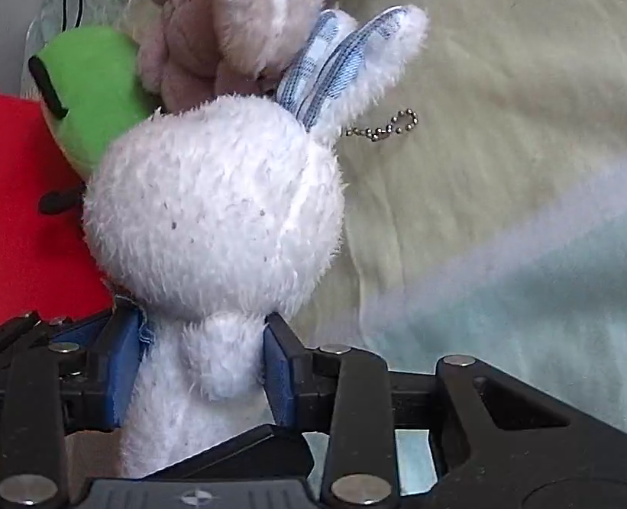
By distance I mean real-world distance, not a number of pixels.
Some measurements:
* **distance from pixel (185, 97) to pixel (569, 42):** 18.0 centimeters
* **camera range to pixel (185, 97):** 26.2 centimeters
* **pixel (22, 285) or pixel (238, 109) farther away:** Pixel (22, 285)
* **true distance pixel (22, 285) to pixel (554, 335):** 30.5 centimeters
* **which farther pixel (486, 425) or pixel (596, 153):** Pixel (596, 153)
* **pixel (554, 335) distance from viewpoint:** 14.7 centimeters
